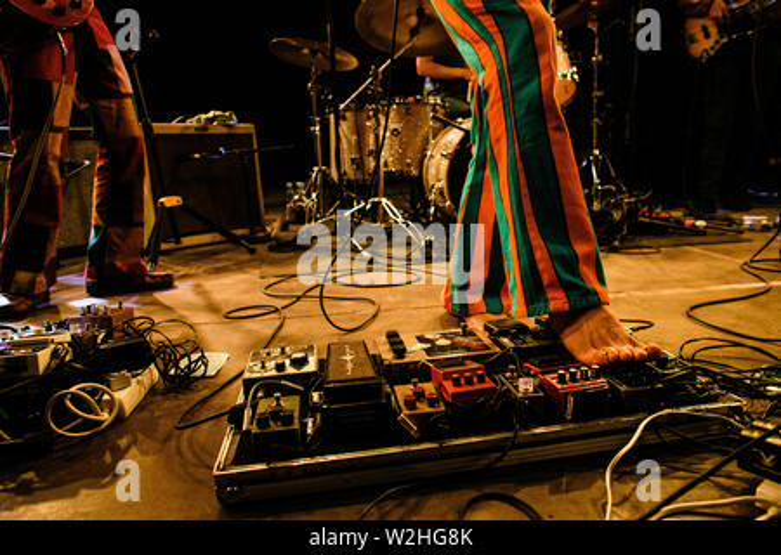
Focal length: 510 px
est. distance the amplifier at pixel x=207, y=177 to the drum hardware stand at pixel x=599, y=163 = 1.77m
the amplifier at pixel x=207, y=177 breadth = 0.71m
